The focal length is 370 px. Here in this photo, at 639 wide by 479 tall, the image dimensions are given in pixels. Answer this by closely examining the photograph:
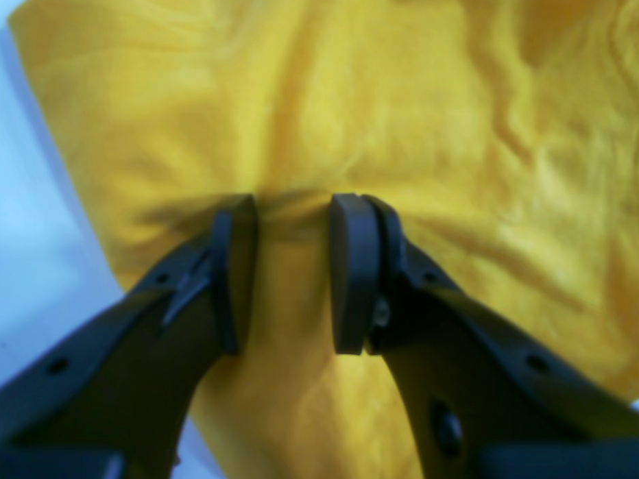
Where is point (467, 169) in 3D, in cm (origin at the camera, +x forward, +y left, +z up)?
(13.1, -5.1, 2.4)

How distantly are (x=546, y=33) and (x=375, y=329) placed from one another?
0.13 meters

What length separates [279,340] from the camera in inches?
4.47

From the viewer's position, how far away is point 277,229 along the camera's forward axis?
11.8cm

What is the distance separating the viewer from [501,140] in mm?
135

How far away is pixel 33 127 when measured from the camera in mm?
108

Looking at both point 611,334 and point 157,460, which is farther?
point 611,334

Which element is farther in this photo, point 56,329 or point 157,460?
point 56,329

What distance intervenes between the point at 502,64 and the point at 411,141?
0.05 meters

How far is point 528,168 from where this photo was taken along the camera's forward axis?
0.14 metres

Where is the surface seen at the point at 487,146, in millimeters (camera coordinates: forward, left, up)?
(133, -59, 33)

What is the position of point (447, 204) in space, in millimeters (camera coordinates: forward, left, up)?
(129, -43, 12)

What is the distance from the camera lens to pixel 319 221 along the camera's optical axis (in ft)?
0.39

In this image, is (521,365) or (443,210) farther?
(443,210)

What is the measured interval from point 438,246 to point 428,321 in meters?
0.06

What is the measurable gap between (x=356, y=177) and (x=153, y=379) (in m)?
0.08

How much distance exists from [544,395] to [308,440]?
0.262 ft

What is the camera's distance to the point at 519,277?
133 millimetres

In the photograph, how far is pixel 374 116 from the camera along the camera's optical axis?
127mm

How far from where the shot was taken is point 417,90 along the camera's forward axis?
131 millimetres

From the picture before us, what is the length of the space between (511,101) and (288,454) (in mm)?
142
